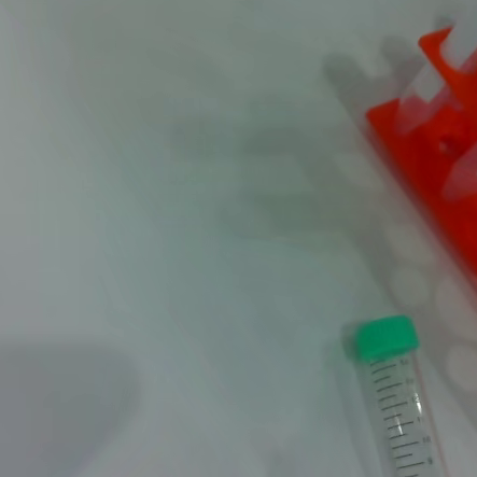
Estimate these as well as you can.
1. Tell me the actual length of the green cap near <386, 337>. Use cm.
2.0 centimetres.
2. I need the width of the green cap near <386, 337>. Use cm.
1.3 centimetres.
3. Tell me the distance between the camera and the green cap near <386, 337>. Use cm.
21.7 centimetres.
